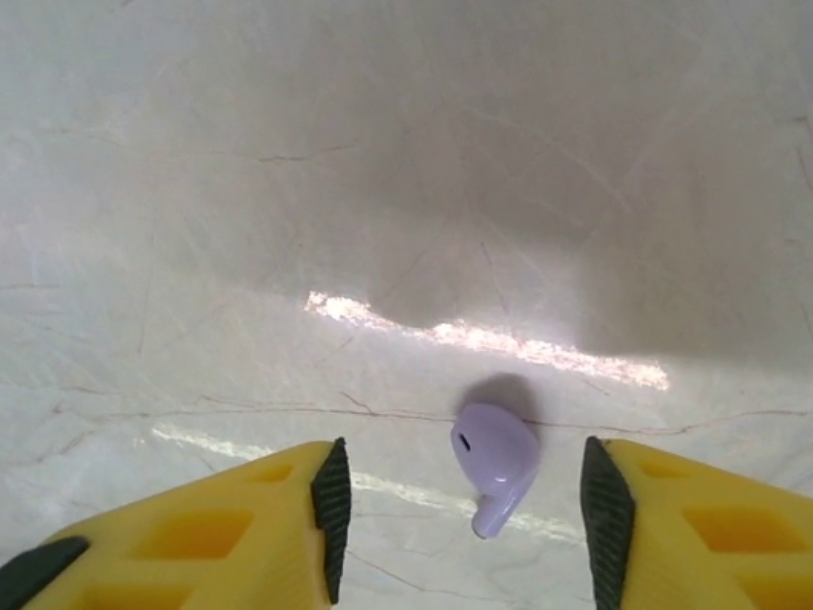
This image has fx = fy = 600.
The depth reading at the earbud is 11.1 centimeters.
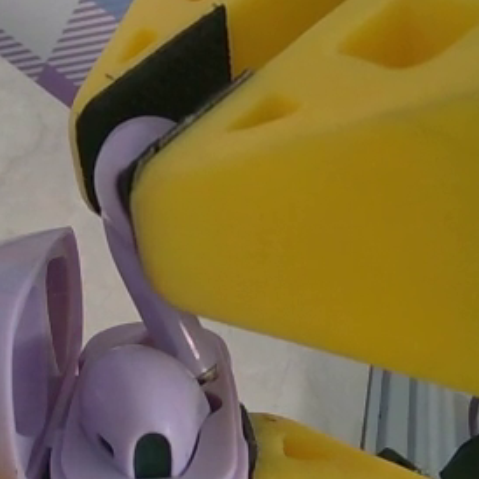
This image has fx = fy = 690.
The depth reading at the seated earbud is 6.4 centimeters.
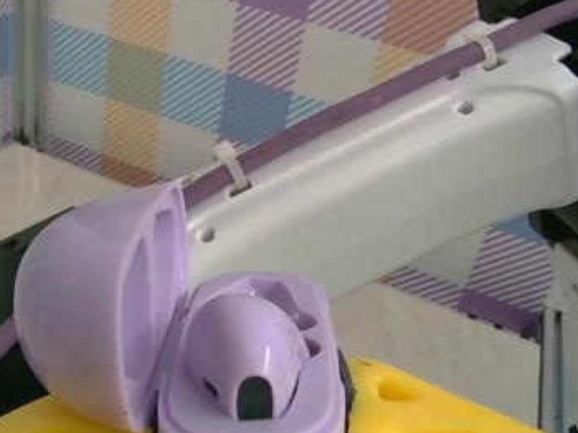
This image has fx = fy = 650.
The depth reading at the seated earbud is 7.1 centimeters.
